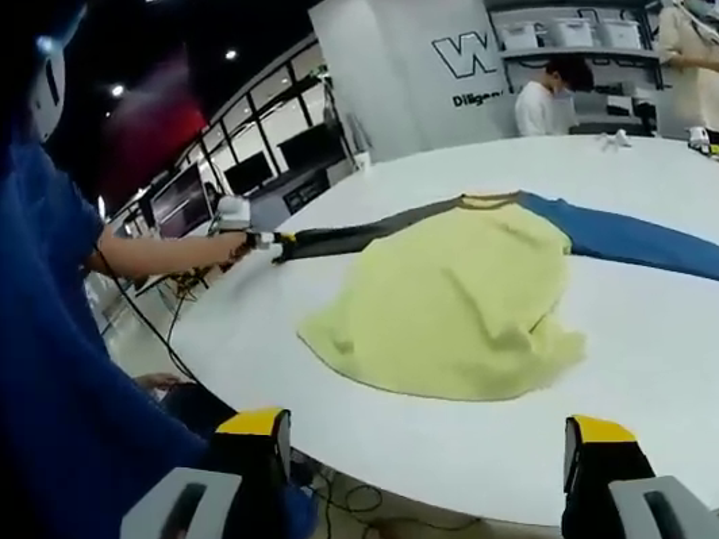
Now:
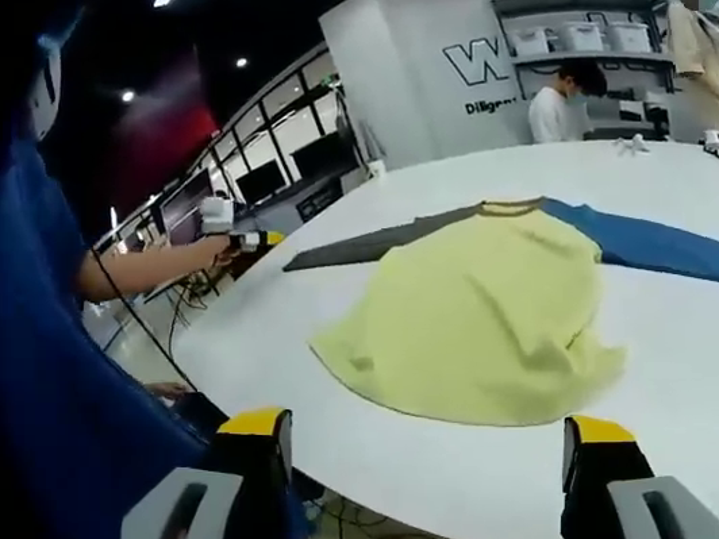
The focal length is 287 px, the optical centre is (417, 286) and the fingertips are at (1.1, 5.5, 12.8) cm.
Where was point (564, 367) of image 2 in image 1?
[525, 348]
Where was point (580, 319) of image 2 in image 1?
[544, 306]
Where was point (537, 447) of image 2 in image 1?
[504, 422]
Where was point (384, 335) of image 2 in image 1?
[365, 321]
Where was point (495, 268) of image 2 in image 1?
[469, 258]
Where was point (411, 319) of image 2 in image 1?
[390, 306]
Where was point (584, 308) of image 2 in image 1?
[549, 296]
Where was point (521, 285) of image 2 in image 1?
[492, 275]
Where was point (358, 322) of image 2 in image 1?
[342, 310]
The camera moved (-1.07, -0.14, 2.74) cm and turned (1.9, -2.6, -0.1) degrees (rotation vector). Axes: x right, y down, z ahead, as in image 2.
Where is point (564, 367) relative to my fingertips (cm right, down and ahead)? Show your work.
In image 1: (525, 348)
Lens distortion: too large to triangulate
Depth by eye ≈ 19.2 cm
Right of the camera ≈ 11.2 cm
Down from the camera ≈ 6.2 cm
Offset = (right, down, depth) − fingertips = (11.2, 6.2, 19.2) − (1.1, 5.5, 12.8) = (10.1, 0.7, 6.4) cm
Is that point where the fingertips would close? no
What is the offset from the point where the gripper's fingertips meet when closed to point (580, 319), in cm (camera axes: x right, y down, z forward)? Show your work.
In image 1: (544, 306)
Lens distortion: too large to triangulate
Depth by eye ≈ 23.9 cm
Right of the camera ≈ 15.4 cm
Down from the camera ≈ 3.1 cm
Offset = (right, down, depth) − fingertips = (15.4, 3.1, 23.9) − (1.1, 5.5, 12.8) = (14.3, -2.4, 11.1) cm
Is that point where the fingertips would close? no
